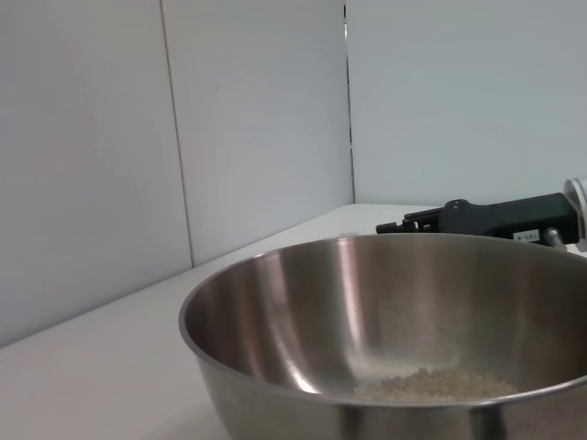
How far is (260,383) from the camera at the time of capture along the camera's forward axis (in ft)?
0.674

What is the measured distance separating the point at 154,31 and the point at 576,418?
1.786ft

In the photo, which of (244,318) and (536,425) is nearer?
(536,425)

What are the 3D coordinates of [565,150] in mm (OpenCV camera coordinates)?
(373, -96, 758)

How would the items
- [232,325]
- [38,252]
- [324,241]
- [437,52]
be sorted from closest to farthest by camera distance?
[232,325]
[324,241]
[38,252]
[437,52]

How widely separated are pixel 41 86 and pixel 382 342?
36.7 centimetres

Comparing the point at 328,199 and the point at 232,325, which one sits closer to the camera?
the point at 232,325

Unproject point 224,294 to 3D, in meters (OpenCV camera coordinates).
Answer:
(-0.038, 0.044, 0.337)

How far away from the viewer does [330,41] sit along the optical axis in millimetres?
881

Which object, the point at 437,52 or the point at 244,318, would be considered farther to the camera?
the point at 437,52

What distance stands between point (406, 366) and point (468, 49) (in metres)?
0.572

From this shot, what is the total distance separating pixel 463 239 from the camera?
0.383m

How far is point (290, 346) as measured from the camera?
14.66 inches

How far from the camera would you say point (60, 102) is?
1.693 feet

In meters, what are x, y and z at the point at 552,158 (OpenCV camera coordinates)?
(0.362, -0.088, 0.770)

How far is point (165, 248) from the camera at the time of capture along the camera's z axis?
2.068 ft

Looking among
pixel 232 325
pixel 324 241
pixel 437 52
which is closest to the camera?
pixel 232 325

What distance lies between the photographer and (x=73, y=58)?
52.5 centimetres

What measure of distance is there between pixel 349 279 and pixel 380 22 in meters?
0.600

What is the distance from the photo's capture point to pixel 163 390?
1.270 feet

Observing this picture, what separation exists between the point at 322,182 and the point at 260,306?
54.5cm

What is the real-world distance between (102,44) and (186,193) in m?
0.185

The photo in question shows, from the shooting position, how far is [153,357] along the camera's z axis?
0.440 m
